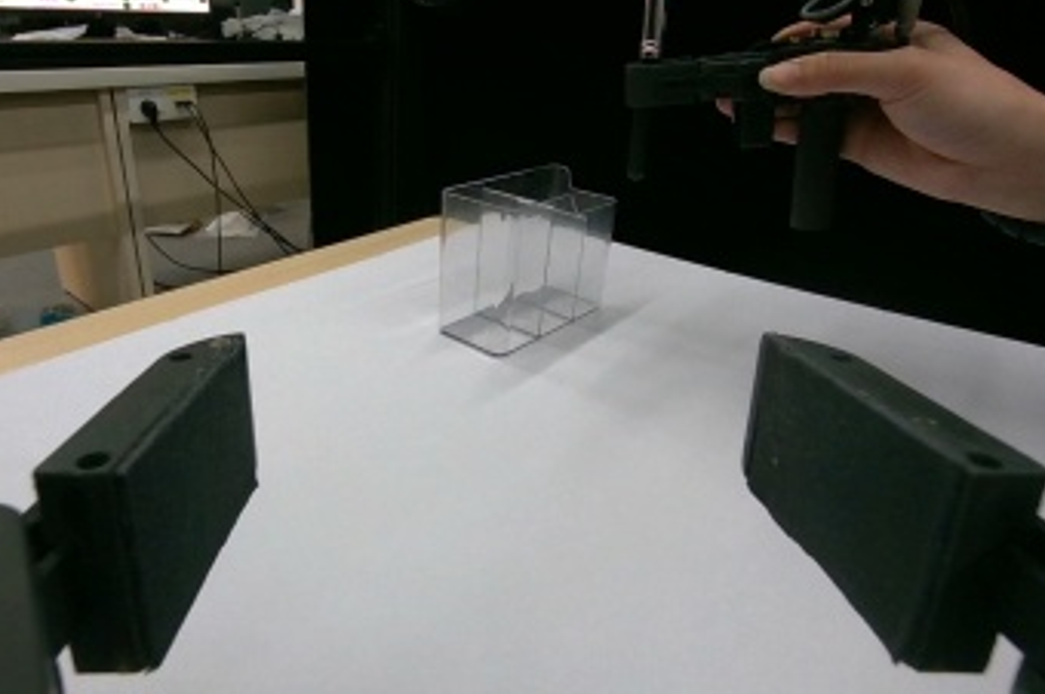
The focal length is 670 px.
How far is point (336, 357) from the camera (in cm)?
43.4
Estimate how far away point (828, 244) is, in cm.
101.2
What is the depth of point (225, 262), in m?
2.064
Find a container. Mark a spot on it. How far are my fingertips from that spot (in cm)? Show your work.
Where the fingertips would meet: pixel (505, 370), depth: about 11.4 cm
Container: pixel (530, 259), depth: about 42.8 cm
Ahead = object depth - fingertip depth = 42.8 - 11.4 = 31.4 cm
Right of the fingertips: about 4.3 cm
Down from the fingertips: about -5.0 cm
Distance = sqrt(ahead^2 + right^2 + down^2) = sqrt(31.4^2 + 4.3^2 + (-5.0)^2) = 32.1 cm
